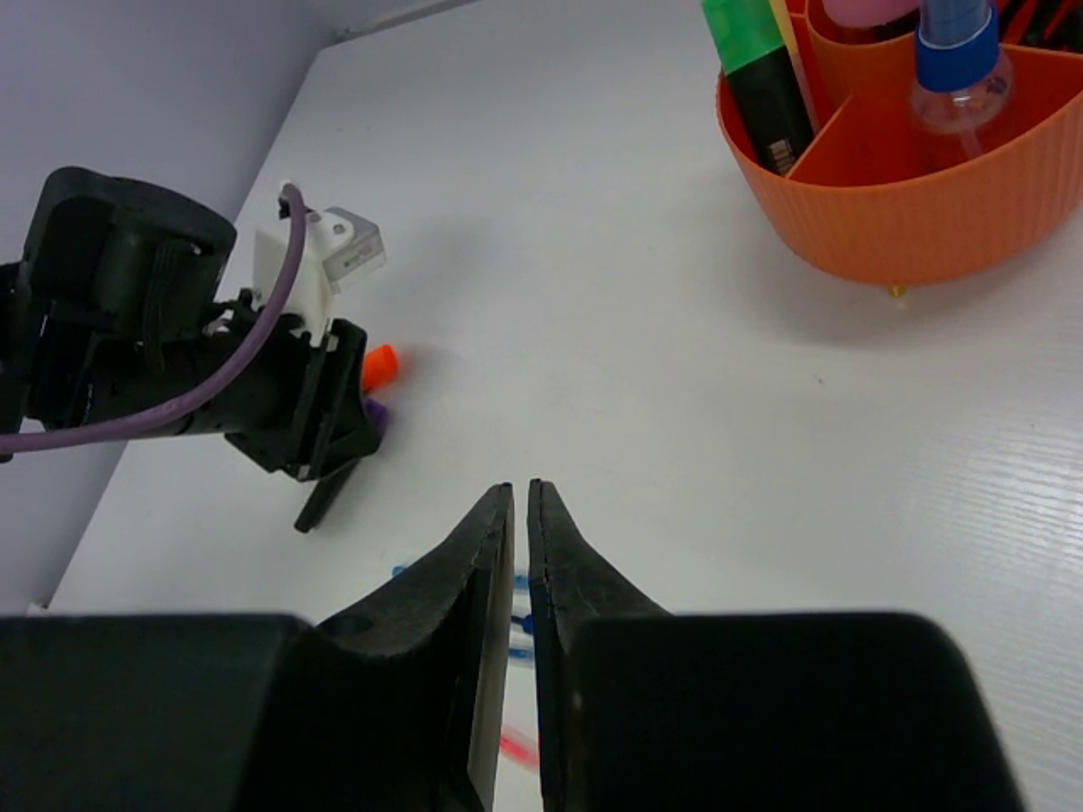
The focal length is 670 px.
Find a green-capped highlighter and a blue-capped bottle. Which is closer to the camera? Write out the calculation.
Green-capped highlighter: pixel (757, 66), depth ≈ 27.8 cm
Blue-capped bottle: pixel (960, 100), depth ≈ 22.2 cm
Depths: 22.2 < 27.8
Answer: blue-capped bottle
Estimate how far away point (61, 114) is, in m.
0.634
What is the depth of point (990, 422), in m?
0.274
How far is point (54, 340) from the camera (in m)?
0.276
